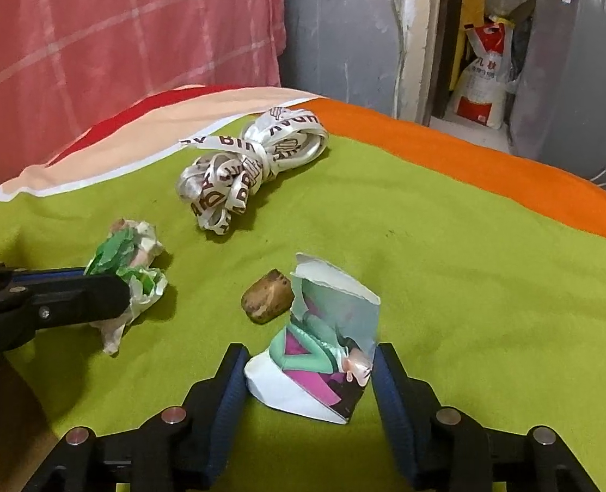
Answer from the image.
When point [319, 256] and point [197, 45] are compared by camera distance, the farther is point [197, 45].
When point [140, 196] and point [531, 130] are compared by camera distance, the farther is point [531, 130].
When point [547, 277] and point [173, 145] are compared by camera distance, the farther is point [173, 145].
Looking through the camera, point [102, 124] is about 25.8 centimetres away.
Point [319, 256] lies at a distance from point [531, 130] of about 111.9 centimetres.
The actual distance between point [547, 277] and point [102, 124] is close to 35.3 centimetres.
